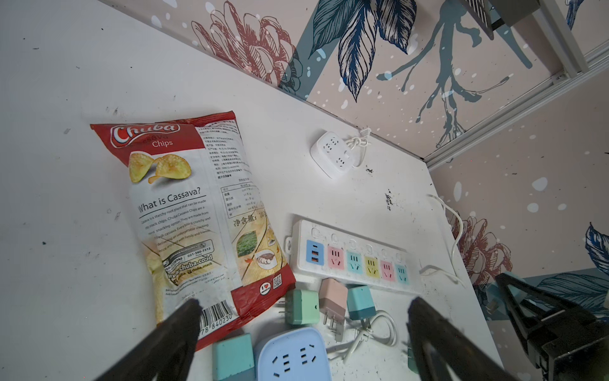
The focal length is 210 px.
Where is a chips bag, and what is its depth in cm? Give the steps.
Location: (210, 245)
Edge pixels: (165, 122), (235, 328)
Span in pixels = sqrt((235 - 165)^2 + (328 - 122)^2) = 218 px
Physical span ≈ 25.7 cm
Depth = focal length * physical span / span in pixels = 210 * 25.7 / 218 = 24.8 cm
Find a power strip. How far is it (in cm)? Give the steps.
Location: (330, 253)
Edge pixels: (348, 283), (362, 237)
Span in pixels = sqrt((362 - 348)^2 + (283 - 237)^2) = 48 px
Physical span ≈ 8.8 cm
Depth = focal length * physical span / span in pixels = 210 * 8.8 / 48 = 38.5 cm
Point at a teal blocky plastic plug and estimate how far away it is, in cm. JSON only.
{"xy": [231, 352], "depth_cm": 23.8}
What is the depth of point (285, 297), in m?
0.319
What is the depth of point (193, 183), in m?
0.260
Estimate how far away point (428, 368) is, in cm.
8.1
